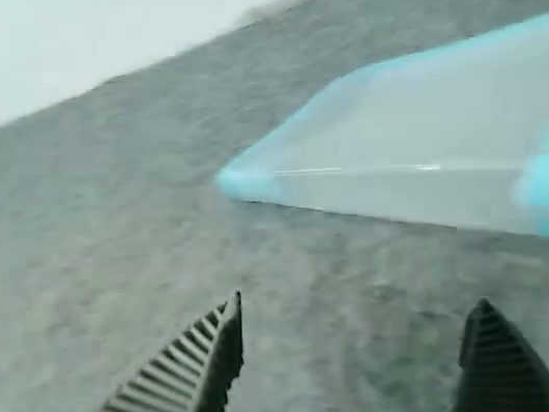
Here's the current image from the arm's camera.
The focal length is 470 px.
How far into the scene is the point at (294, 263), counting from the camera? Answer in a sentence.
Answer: The point at (294, 263) sits 9.1 in from the camera.
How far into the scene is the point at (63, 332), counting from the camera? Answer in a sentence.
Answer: The point at (63, 332) sits 9.7 in from the camera.
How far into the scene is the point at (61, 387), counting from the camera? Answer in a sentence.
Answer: The point at (61, 387) sits 9.2 in from the camera.
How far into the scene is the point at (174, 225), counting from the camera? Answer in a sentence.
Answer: The point at (174, 225) sits 10.5 in from the camera.
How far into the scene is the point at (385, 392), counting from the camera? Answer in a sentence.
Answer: The point at (385, 392) sits 7.7 in from the camera.
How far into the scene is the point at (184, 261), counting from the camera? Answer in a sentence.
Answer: The point at (184, 261) sits 9.9 in from the camera.
